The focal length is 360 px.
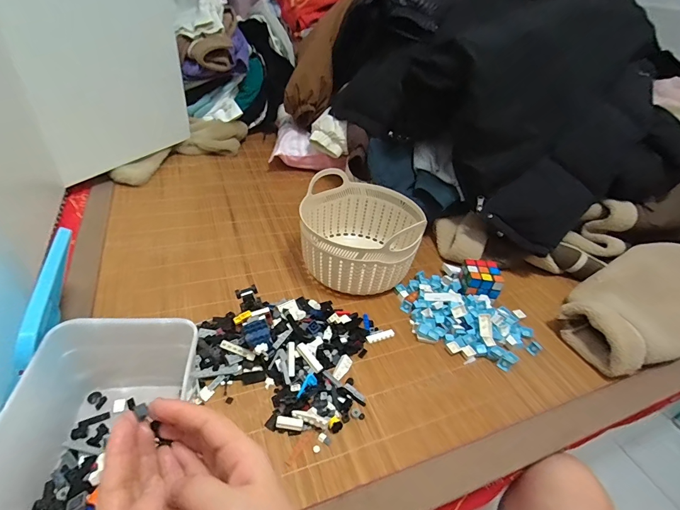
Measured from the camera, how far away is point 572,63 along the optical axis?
77.7 centimetres

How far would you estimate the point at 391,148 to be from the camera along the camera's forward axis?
30.76 inches

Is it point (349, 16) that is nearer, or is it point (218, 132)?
point (349, 16)

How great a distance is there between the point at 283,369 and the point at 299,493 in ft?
0.499

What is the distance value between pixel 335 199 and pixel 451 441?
0.477 meters

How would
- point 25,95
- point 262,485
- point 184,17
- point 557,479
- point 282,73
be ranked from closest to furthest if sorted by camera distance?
point 262,485
point 557,479
point 25,95
point 184,17
point 282,73

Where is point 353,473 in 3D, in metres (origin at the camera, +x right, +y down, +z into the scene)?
(0.016, 0.255, 0.422)

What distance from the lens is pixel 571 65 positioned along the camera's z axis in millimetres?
778

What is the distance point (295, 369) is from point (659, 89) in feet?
5.021

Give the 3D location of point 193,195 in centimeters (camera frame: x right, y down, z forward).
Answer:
(-34.8, -14.1, 85.8)

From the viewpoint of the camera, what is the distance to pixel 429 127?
2.385ft

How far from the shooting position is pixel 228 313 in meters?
0.583

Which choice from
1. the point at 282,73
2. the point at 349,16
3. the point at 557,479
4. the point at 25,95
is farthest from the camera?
the point at 282,73

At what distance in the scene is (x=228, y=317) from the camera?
0.576m

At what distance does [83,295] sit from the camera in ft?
1.865

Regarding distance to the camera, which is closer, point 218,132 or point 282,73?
point 218,132

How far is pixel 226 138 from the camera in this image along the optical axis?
1025mm

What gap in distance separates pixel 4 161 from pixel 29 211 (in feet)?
0.294

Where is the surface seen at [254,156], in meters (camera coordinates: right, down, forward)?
(-0.252, -0.291, 1.067)

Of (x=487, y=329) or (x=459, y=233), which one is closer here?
(x=487, y=329)

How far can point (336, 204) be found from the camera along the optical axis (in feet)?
2.460

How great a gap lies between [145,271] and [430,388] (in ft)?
1.706

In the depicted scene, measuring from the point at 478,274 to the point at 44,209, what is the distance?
0.810m
